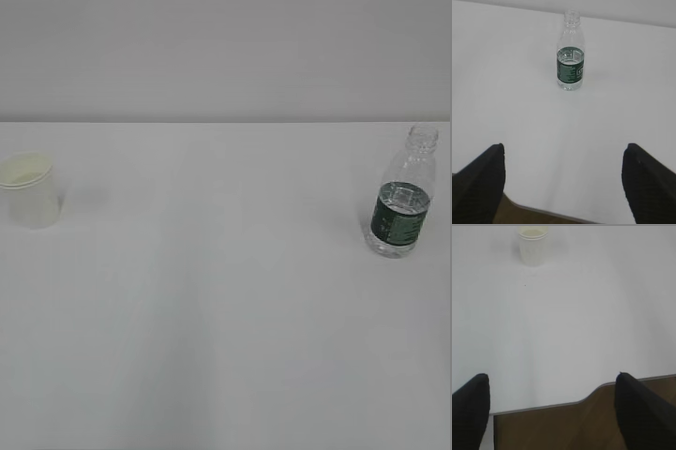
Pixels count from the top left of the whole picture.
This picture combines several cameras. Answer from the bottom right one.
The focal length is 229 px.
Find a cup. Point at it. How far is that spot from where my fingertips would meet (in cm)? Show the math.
Where the fingertips would meet: at (552, 390), depth ≈ 12.0 cm
Cup: at (532, 247), depth ≈ 48.0 cm
Ahead = object depth - fingertip depth = 48.0 - 12.0 = 36.0 cm
Right of the fingertips ≈ -3.5 cm
Down from the fingertips ≈ -20.5 cm
Straight-line distance = sqrt(ahead^2 + right^2 + down^2) = sqrt(36.0^2 + (-3.5)^2 + (-20.5)^2) = 41.6 cm
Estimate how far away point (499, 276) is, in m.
0.511
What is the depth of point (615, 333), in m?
0.446
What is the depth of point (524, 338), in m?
0.433
